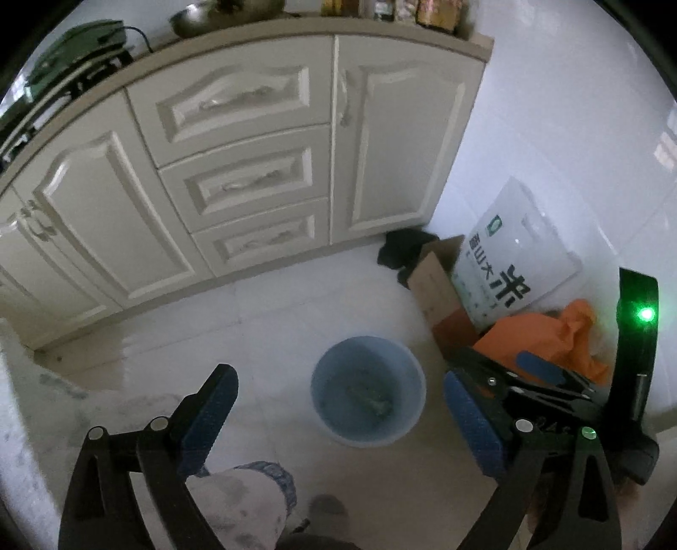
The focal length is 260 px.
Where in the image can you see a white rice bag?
[508, 262]

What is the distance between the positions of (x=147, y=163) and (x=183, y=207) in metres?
0.121

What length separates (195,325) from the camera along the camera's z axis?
2.220ft

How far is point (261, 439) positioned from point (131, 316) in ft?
1.823

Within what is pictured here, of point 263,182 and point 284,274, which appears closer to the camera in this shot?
point 263,182

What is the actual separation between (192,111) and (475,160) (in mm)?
568

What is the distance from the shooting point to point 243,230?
0.530 metres

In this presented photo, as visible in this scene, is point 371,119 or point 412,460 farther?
point 412,460

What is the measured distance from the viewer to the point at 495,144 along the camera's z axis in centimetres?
41.7

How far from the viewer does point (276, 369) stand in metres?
0.630

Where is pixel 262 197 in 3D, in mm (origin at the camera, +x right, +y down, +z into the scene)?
(-145, -187, 478)

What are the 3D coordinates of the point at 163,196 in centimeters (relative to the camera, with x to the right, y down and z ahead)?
(-30.8, -17.3, 37.6)

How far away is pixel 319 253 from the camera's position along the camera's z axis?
0.762m

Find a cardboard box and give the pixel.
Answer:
(440, 292)

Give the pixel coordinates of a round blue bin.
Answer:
(339, 372)

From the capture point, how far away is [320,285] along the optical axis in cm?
74.6

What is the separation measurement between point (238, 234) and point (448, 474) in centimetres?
75.3

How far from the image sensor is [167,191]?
373mm

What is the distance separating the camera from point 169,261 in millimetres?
509

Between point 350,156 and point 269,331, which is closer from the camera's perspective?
point 350,156
